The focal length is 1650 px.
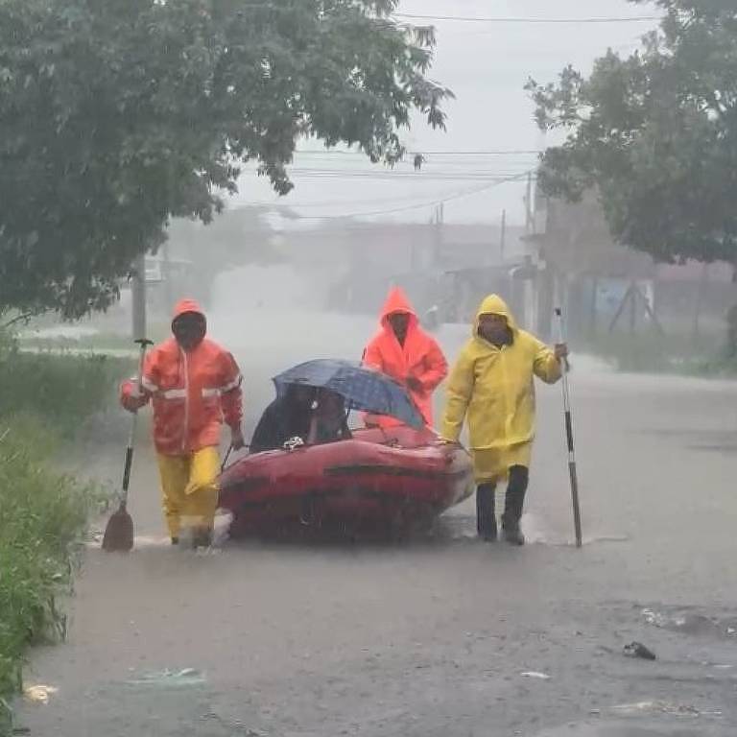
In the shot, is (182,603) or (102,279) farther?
(102,279)

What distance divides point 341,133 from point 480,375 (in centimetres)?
656

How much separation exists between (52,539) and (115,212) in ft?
26.2

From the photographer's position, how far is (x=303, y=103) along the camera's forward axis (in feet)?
53.7

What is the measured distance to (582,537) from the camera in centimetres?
1146

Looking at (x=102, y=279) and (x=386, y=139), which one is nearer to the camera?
(x=386, y=139)

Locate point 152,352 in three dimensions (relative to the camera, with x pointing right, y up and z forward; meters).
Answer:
(-1.39, 0.10, 10.62)

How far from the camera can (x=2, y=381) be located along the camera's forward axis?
19656 millimetres

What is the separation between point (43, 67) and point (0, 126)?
118cm

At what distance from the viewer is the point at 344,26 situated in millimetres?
16797

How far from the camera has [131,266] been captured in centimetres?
2064

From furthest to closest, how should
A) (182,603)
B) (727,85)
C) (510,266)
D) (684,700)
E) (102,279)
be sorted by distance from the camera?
1. (510,266)
2. (727,85)
3. (102,279)
4. (182,603)
5. (684,700)

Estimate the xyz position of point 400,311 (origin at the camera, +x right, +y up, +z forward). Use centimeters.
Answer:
(25, 45, 1308)

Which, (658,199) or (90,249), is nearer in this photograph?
(90,249)

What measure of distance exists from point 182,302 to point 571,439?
283 cm

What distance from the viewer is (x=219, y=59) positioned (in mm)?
16078

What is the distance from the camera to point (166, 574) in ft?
32.3

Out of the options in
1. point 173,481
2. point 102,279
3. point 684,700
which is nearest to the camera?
point 684,700

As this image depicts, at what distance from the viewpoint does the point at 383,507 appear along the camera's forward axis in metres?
10.6

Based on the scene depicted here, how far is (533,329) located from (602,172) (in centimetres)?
2862

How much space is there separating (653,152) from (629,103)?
1.60 meters

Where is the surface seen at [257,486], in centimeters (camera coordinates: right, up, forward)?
(-72, -76, 1072)

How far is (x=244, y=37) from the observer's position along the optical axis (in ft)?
53.5
